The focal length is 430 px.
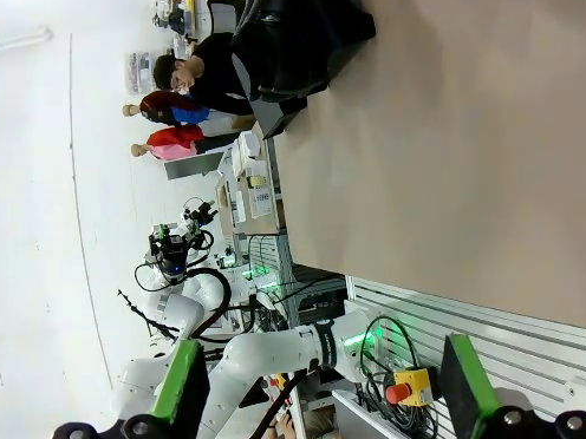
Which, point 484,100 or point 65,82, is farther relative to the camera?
point 65,82

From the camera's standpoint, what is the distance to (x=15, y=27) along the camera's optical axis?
4142 mm

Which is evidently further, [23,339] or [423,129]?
[23,339]

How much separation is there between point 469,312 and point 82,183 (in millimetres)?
4501

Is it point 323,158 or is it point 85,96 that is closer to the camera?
point 323,158

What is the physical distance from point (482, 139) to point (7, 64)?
17.911ft

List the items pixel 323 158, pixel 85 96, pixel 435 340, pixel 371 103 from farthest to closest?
1. pixel 85 96
2. pixel 323 158
3. pixel 435 340
4. pixel 371 103

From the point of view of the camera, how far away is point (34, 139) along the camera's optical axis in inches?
163.82

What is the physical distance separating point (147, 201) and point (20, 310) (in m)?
1.895

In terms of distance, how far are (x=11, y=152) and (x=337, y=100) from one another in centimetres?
463.3

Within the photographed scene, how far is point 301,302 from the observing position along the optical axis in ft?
7.383

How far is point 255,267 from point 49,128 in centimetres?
323.3

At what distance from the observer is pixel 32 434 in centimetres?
377.4

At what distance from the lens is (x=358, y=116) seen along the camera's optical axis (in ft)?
2.350

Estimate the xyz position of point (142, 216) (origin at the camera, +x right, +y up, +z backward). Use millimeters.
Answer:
(-1649, 38, -4494)

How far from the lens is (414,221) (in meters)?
0.587

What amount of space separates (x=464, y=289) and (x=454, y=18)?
1.053 ft

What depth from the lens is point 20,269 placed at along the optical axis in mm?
3977

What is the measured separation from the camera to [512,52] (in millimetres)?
351

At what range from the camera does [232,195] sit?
123.76 inches

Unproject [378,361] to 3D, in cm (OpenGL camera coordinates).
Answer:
(21.7, -36.3, -103.5)

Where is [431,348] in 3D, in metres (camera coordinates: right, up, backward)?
(0.284, -0.265, -0.818)

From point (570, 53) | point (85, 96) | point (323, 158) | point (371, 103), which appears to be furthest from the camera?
point (85, 96)
